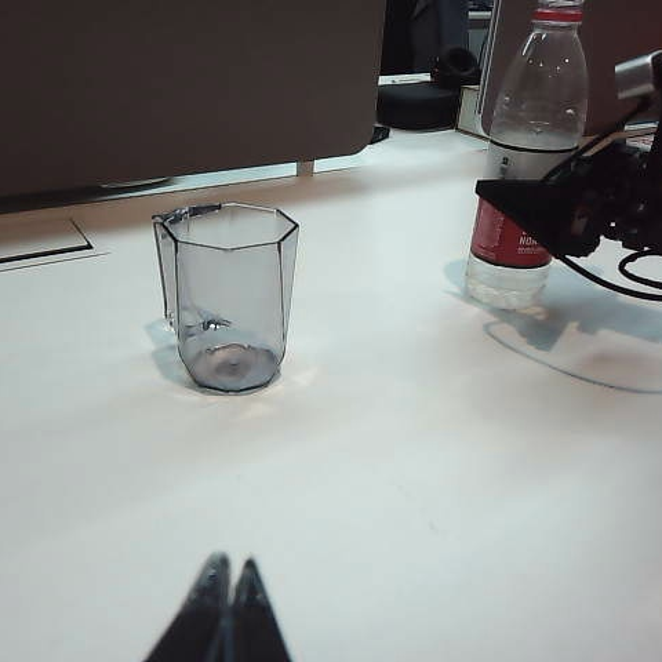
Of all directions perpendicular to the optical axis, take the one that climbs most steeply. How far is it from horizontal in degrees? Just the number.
60

